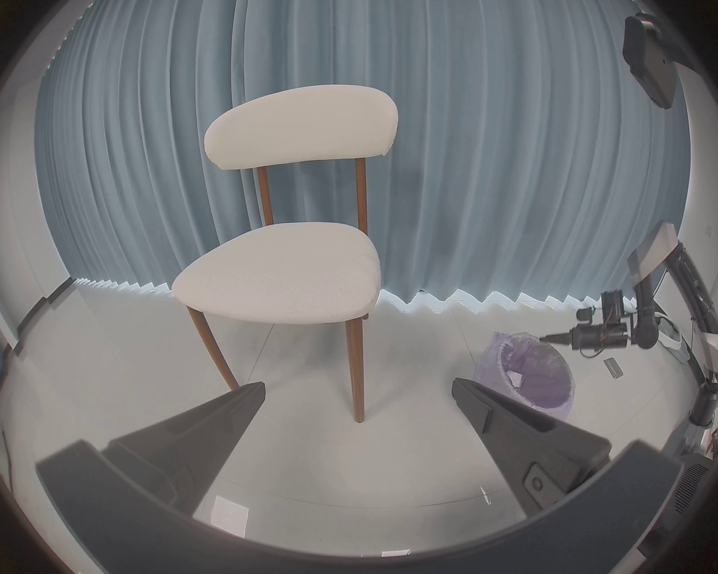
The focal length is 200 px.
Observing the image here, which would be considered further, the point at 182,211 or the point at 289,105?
the point at 182,211

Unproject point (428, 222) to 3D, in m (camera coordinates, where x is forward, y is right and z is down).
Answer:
(0.724, 0.267, -0.244)

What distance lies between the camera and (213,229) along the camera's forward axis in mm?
762

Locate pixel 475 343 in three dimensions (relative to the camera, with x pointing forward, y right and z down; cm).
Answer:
(73.6, 47.4, 22.9)

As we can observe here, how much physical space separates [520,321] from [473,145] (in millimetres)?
813

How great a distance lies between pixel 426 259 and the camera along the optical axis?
850 millimetres

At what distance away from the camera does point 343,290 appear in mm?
293

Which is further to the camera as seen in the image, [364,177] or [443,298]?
[443,298]

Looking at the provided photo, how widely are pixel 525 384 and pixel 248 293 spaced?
0.738 m

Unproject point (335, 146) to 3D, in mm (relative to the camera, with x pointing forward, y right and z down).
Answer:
(410, -54, -329)

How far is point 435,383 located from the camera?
1.998 ft

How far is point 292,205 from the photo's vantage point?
699mm

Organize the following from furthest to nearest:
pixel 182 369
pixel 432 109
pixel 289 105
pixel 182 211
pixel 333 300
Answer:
1. pixel 182 211
2. pixel 182 369
3. pixel 432 109
4. pixel 289 105
5. pixel 333 300

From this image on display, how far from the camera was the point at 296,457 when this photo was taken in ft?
1.377

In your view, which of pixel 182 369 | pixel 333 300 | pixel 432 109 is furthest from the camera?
pixel 182 369

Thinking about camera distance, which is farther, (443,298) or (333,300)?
(443,298)

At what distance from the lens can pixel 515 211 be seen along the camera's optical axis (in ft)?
2.035

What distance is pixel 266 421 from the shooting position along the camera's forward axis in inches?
19.34

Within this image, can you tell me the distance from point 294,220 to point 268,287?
52.2cm

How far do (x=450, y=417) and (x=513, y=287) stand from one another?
0.726m

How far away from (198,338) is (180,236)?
0.535m

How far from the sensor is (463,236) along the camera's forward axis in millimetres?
693

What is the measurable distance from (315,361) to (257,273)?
1.492 ft
